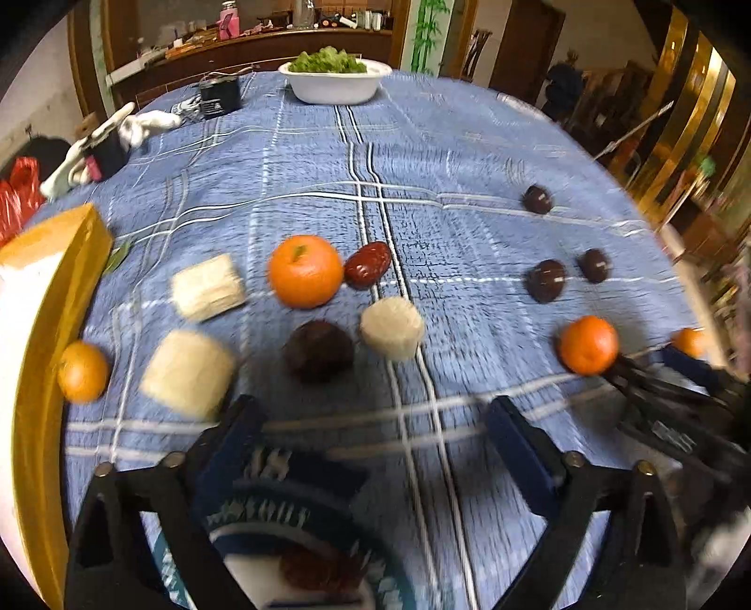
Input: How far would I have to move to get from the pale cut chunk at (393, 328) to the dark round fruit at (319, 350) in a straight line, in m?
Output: It's about 0.033 m.
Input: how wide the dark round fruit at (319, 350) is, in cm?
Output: Around 2.9 cm across.
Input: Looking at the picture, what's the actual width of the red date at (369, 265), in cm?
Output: Looks like 1.9 cm.
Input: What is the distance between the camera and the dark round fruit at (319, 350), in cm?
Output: Roughly 11.2 cm.
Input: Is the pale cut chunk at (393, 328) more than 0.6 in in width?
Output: Yep
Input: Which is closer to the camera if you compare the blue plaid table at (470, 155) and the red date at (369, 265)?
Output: The red date is closest.
